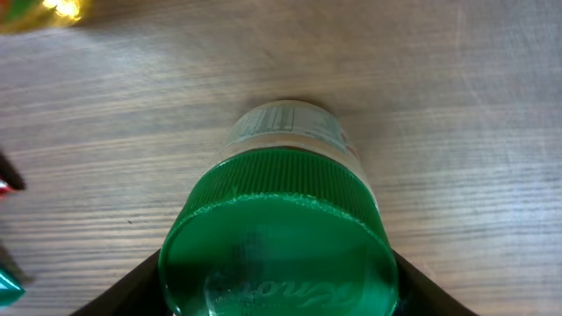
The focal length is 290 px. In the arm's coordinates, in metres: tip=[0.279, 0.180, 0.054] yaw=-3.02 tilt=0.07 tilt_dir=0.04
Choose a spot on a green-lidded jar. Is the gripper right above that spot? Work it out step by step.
Green-lidded jar: at (276, 248)
Where the gripper would land: (287, 170)
Error right in the image ~ 0.002 m
Error up in the image ~ 0.022 m (measured in the arm's xy plane; from this camera angle, the point appears below the landing spot)
Image right, in the arm's axes = (cos(yaw), sin(yaw)) = (cos(-3.02), sin(-3.02)) = (-0.993, -0.121)
Image up, in the arm's axes = (-sin(yaw), cos(yaw)) = (0.121, -0.993)
Move = error right * image right + error up * image up = 0.002 * (-0.993, -0.121) + 0.022 * (0.121, -0.993) = (0.001, -0.022) m
Target = tip + move = (0.279, 0.180) + (0.001, -0.022) = (0.280, 0.158) m
Length of the move = sqrt(0.001**2 + (-0.022)**2) = 0.022 m
Lined up (within 0.02 m)? 0.022 >= 0.02, so no
